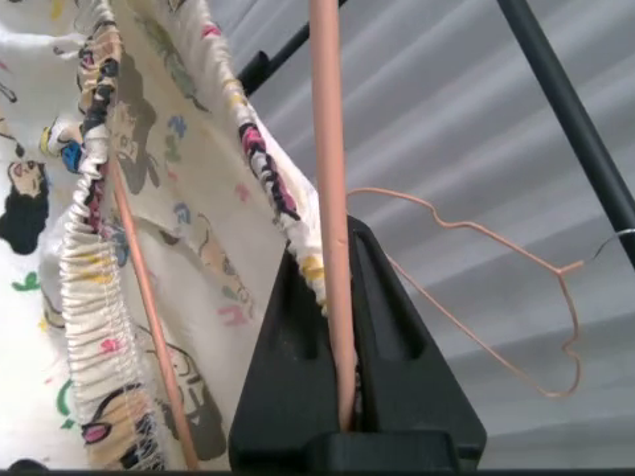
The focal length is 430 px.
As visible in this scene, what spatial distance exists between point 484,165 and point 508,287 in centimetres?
31.1

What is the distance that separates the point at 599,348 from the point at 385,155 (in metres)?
0.743

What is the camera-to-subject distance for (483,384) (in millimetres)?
1052

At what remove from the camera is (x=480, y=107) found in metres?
1.134

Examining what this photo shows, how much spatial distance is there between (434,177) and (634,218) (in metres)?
0.754

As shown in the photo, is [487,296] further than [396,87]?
No

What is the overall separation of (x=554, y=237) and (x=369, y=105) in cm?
68.6

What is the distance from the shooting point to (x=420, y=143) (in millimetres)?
1250

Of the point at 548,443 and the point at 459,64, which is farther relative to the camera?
the point at 459,64

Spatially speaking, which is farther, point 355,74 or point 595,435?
point 355,74

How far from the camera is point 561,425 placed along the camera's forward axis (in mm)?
926

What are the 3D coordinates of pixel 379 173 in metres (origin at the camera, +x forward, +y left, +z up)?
(1.340, -0.187, 0.199)

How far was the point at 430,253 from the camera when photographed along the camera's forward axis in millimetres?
1201

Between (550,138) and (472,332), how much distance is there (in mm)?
494

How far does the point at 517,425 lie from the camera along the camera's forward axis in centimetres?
97.9

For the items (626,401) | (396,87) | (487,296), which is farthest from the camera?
(396,87)

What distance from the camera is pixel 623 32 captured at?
924 mm

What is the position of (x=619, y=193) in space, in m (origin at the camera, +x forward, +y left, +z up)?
(0.478, -0.326, 0.048)

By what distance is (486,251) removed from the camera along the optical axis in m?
1.093

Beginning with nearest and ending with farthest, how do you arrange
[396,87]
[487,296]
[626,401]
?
[626,401] → [487,296] → [396,87]

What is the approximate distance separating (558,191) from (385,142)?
518mm

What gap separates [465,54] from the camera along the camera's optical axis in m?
1.177

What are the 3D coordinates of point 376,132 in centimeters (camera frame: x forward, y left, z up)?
(137.0, -18.3, 33.4)
